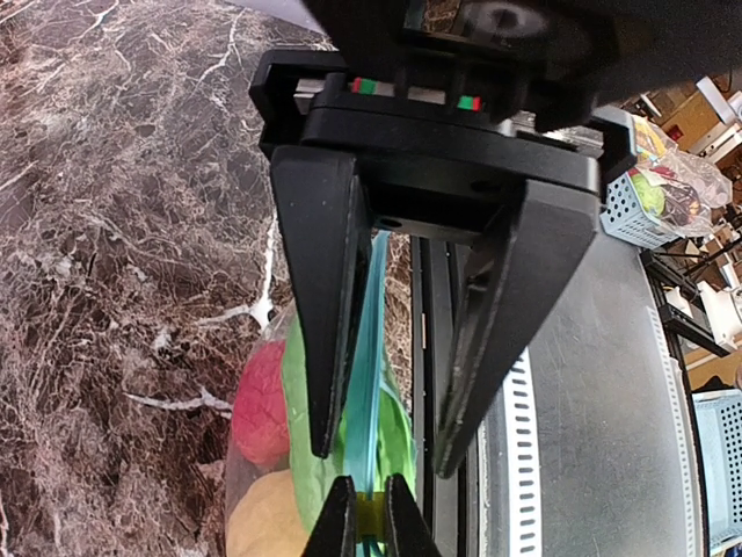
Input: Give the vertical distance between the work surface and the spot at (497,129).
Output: around 19.4 centimeters
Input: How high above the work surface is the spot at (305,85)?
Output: around 17.2 centimeters
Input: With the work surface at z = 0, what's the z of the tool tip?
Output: around 13.3 centimeters
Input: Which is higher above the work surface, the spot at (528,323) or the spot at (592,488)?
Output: the spot at (528,323)
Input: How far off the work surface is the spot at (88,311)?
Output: around 0.0 centimeters
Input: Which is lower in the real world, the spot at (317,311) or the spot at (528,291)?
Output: the spot at (317,311)
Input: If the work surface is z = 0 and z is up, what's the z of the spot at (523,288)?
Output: around 17.9 centimeters
